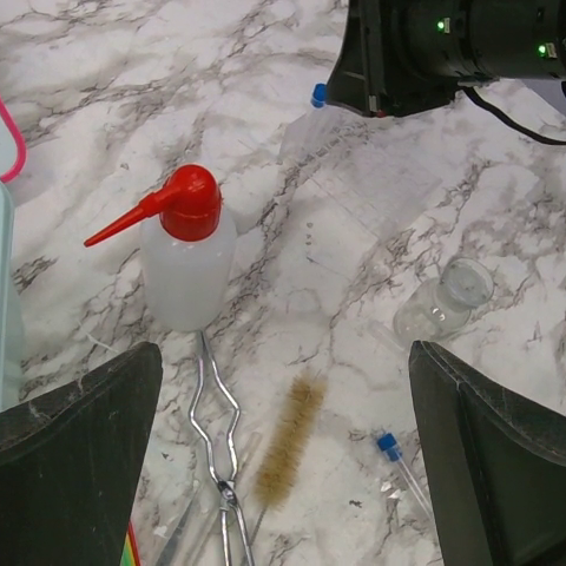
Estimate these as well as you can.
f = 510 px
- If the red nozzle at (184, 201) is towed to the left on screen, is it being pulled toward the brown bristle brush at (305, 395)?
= no
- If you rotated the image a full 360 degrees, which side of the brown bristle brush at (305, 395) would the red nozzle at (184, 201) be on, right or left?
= left
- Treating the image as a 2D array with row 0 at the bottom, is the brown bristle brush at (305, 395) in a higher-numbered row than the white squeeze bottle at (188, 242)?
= no
